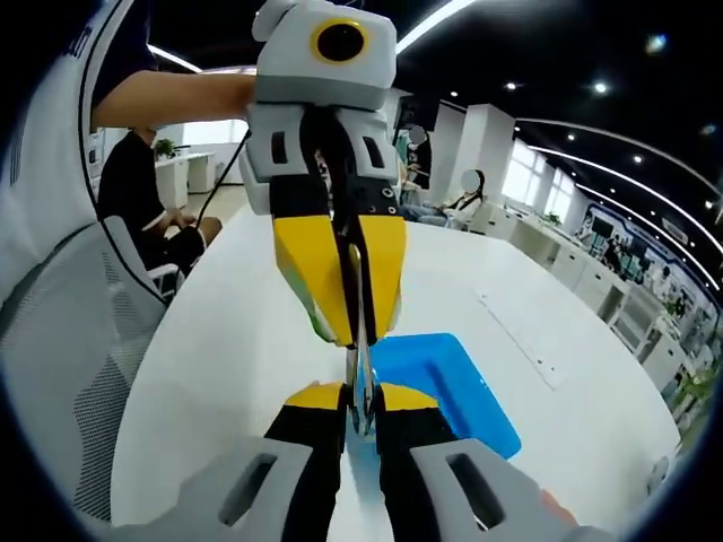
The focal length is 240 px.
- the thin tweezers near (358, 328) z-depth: 8.4 cm.
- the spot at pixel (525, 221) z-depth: 247.2 cm.
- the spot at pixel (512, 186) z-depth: 424.2 cm.
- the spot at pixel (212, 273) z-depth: 36.6 cm.
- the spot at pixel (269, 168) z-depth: 8.5 cm.
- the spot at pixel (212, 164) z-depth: 325.2 cm.
